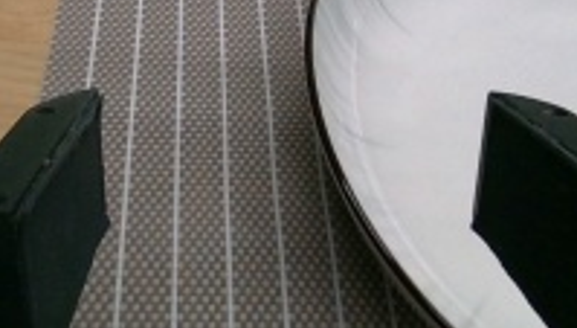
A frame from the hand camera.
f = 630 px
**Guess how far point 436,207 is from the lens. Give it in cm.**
Estimated at 16.6 centimetres.

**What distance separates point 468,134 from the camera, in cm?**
Looks like 18.3 centimetres.

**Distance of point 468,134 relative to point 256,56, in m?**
They're about 0.065 metres apart.

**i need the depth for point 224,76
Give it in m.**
0.181 metres, roughly.

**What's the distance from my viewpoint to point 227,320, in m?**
Somewhere near 0.145 metres.

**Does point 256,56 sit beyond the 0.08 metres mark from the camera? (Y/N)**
Y

